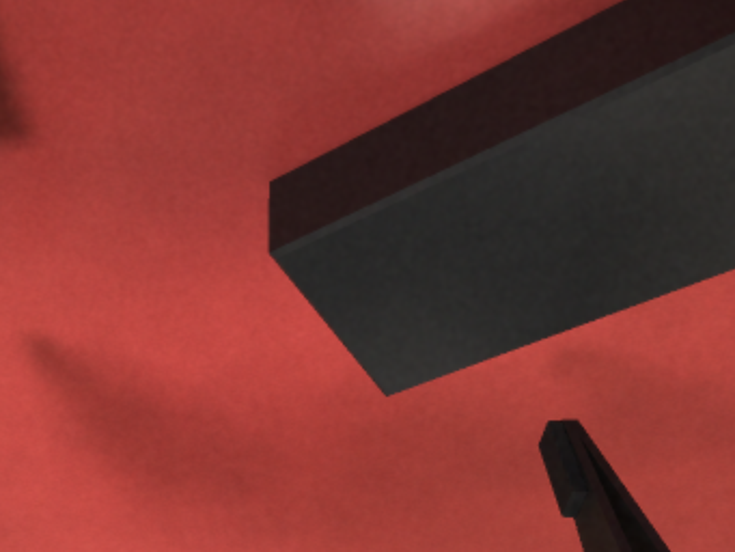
If you measured from the camera, would the spot at <636, 412> or the spot at <669, 514> be closer?
a. the spot at <636, 412>
b. the spot at <669, 514>
a
Let me know the depth of the spot at <264, 529>.
a. 42.2 centimetres
b. 19.3 centimetres
b
the camera and the spot at <39, 525> more than 32 centimetres apart?
a. Yes
b. No
b
Is the spot at <190, 175> nearer to the point the photo was taken from than the spot at <31, 499>?
a. No
b. Yes
b
Where along the depth axis is the spot at <18, 162>, counting from the camera?
a. 5.9 centimetres
b. 44.3 centimetres
c. 22.6 centimetres
d. 11.5 centimetres
d
